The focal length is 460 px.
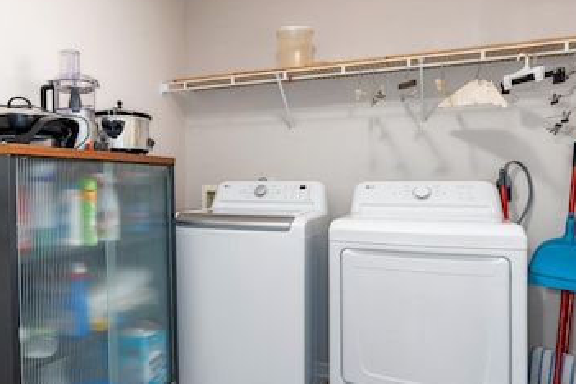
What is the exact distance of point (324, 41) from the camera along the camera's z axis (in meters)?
2.80

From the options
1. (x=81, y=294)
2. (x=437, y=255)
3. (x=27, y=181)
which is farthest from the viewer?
(x=437, y=255)

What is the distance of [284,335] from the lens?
2.04 meters

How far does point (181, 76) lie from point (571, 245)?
2291mm

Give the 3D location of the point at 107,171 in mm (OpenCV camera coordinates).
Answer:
(-688, -78, 1653)

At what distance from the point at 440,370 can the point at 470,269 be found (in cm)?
39

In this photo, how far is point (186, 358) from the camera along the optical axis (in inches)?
86.2

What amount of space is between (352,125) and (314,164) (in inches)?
12.0

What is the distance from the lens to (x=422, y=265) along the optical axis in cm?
187

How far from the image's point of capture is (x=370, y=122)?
2.71 m

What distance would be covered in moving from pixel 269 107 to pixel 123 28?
3.21 feet

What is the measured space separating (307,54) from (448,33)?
73cm

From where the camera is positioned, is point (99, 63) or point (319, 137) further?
point (319, 137)

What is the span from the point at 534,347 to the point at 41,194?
240 cm

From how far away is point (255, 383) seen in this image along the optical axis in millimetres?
2083

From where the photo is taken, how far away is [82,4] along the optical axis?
6.80 feet

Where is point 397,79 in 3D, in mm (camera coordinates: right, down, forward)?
(572, -615, 2686)

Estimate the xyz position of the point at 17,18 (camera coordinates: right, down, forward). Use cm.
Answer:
(-109, -70, 169)

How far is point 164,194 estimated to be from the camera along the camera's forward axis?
204cm

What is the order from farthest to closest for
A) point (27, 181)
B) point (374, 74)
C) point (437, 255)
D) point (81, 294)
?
point (374, 74) > point (437, 255) > point (81, 294) > point (27, 181)

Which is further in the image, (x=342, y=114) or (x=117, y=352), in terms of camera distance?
(x=342, y=114)

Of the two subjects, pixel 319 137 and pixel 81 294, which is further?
pixel 319 137

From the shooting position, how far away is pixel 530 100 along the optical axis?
253cm
